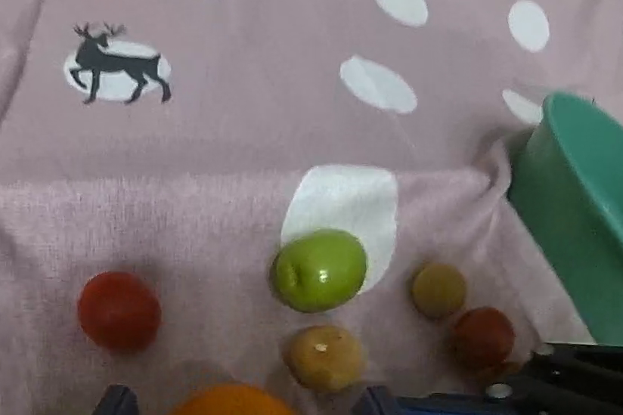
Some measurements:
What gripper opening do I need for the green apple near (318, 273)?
1.6 inches
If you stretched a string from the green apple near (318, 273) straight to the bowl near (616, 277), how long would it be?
6.5 inches
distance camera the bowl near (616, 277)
7.5 inches
